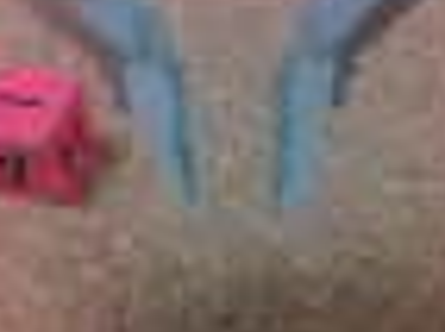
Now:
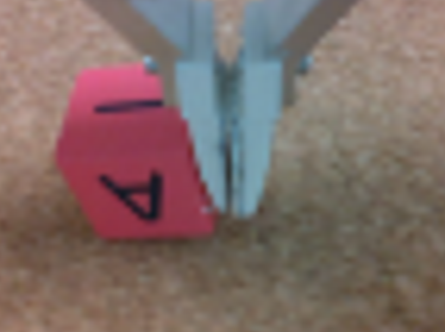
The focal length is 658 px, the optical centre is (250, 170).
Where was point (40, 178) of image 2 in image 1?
out of view
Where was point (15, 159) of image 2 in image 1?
out of view
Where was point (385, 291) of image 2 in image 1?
[104, 240]
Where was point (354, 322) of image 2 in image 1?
[70, 258]
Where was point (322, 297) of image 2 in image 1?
[56, 238]
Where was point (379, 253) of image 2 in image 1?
[114, 213]
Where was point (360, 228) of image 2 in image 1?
[110, 193]
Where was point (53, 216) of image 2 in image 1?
out of view
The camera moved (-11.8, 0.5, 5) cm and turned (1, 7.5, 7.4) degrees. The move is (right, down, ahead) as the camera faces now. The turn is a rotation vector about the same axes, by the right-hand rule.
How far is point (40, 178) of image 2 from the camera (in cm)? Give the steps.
Match in image 1: out of view, so can't triangulate
Estimated depth ≈ 20.5 cm
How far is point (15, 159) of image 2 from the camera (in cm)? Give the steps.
Match in image 1: out of view, so can't triangulate
Estimated depth ≈ 21.0 cm
